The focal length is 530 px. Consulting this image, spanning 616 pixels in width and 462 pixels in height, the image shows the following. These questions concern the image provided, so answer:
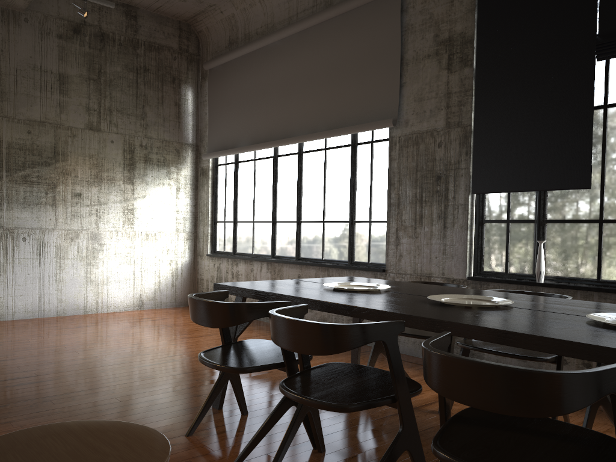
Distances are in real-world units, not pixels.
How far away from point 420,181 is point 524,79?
1.54 metres

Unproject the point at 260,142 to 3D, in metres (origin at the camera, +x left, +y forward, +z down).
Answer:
(0.76, 8.52, -1.68)

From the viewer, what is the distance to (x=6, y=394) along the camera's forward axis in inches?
177

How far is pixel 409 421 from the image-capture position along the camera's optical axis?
2.75 metres

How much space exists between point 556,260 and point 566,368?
1022mm

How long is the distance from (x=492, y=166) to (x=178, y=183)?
20.0ft

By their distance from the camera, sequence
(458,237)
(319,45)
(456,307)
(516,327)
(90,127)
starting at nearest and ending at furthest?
(516,327)
(456,307)
(458,237)
(319,45)
(90,127)

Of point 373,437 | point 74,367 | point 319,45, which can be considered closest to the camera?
point 373,437

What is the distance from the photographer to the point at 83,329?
745 centimetres

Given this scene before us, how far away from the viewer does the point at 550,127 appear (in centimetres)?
511

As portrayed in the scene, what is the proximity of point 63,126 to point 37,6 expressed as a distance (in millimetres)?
1808

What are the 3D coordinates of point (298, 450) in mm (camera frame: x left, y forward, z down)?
(61, 3481, 1323)

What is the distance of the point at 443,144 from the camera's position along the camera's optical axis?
599 centimetres

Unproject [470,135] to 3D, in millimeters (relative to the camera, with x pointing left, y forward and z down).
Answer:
(-1745, 5739, -1218)

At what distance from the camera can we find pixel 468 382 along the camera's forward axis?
1892 millimetres

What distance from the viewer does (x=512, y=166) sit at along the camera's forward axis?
213 inches

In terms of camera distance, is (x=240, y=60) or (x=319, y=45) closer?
(x=319, y=45)

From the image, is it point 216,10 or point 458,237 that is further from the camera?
point 216,10

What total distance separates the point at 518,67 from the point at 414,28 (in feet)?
4.92

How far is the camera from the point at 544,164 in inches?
203

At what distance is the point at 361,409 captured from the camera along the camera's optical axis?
8.67 ft

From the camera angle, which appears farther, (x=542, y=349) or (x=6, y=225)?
(x=6, y=225)

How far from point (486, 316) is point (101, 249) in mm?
7549
